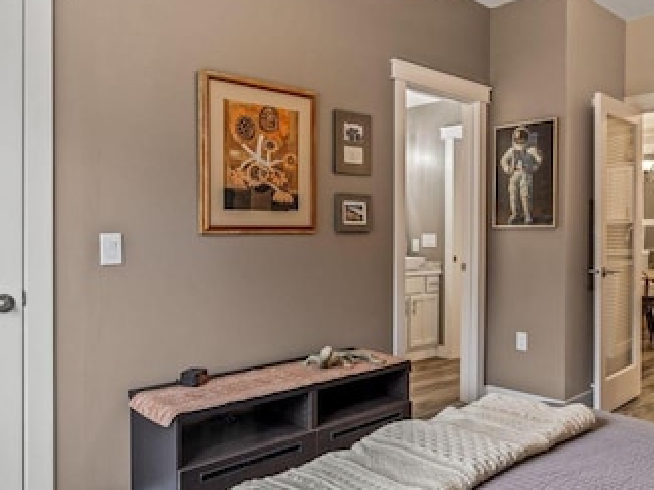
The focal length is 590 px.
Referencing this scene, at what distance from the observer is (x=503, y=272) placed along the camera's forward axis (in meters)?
3.97

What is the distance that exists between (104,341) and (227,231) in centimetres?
68

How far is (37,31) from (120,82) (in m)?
0.32

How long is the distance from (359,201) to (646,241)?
643 cm

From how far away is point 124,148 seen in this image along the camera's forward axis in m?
2.41

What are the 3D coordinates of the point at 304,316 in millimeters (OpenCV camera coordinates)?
(-102, 361, 3013)

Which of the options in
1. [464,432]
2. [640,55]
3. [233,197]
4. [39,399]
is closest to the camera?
[464,432]

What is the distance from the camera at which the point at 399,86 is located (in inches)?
134

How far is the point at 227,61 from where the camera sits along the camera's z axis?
2.70 meters

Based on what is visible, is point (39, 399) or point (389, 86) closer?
point (39, 399)

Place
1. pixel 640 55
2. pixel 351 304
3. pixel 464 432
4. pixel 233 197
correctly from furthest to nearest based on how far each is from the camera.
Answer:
pixel 640 55 > pixel 351 304 > pixel 233 197 > pixel 464 432

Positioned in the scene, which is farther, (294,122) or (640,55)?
(640,55)

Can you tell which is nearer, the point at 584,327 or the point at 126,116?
the point at 126,116

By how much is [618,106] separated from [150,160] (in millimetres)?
2972

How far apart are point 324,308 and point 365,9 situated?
65.2 inches

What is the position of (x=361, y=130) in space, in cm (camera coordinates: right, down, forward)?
(20, -63, 322)

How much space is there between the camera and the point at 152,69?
2479 mm

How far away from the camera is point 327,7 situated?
121 inches

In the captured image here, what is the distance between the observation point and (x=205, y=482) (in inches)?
86.2

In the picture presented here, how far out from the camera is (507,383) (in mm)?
3916

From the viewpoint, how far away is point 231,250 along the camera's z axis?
8.94ft

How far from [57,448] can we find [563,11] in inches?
141

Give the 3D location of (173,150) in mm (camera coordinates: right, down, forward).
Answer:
(-634, -396, 2534)
